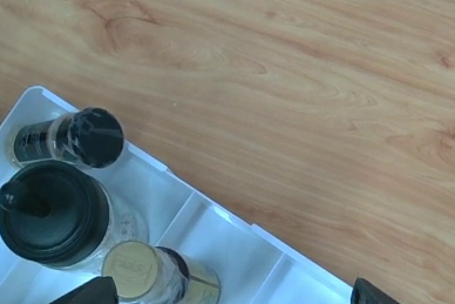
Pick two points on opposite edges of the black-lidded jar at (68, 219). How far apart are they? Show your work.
Actual size ≈ 6.0 cm
Opposite edges: (36, 262), (98, 180)
Apparent size = √((98 - 36)² + (262 - 180)²) = 103 px
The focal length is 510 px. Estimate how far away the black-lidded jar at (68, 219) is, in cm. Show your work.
Depth = focal length · actual size / apparent size = 510 · 6.0 / 103 = 29.7 cm
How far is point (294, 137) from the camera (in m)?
0.410
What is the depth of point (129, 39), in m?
0.442
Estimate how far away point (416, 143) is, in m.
0.399
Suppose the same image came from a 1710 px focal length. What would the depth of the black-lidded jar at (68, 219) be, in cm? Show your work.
Depth = focal length · actual size / apparent size = 1710 · 6.0 / 103 = 99.6 cm
